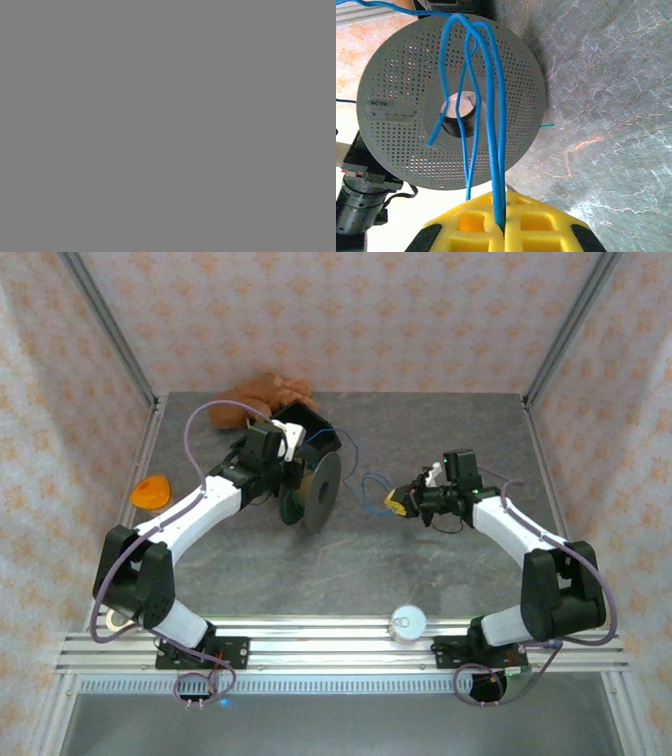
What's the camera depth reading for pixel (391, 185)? 24.8 cm.
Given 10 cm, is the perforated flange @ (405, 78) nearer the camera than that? No.
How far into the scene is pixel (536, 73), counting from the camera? 23.7 cm.
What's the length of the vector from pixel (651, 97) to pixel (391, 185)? 28.2 cm.
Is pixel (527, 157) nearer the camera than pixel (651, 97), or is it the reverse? Pixel (651, 97).
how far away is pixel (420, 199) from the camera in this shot 74.2 cm.
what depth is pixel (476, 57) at 19.7 cm.
